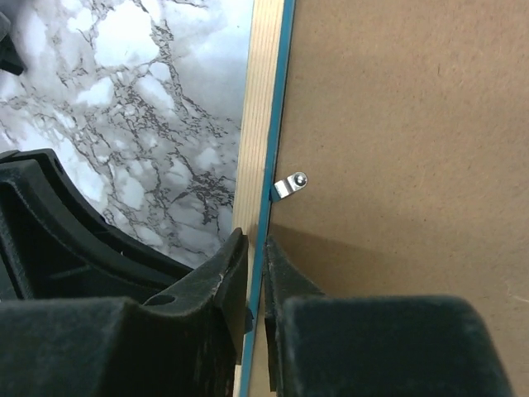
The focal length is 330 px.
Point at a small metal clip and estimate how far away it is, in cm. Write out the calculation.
Location: (287, 186)
Opposite edges: (271, 194), (306, 177)
Size in the image = sqrt((306 - 271)^2 + (194 - 177)^2) = 39 px
True size: about 1.9 cm
Distance from the camera = focal length * true size / size in the image = 330 * 1.9 / 39 = 16.1 cm
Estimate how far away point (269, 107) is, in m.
0.14
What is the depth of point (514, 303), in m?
0.12
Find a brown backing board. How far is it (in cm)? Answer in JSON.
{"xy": [405, 130], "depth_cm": 12.7}
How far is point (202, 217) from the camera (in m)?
0.19
